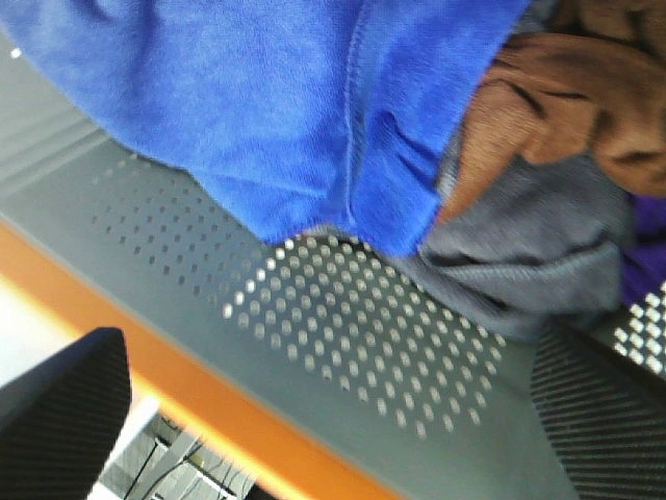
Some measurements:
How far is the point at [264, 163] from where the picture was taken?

about 11.2 inches

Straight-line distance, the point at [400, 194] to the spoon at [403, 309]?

This photo doesn't show any spoon.

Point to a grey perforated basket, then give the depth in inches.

[354, 322], 11.2 inches

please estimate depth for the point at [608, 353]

about 4.0 inches

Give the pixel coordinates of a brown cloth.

[562, 93]

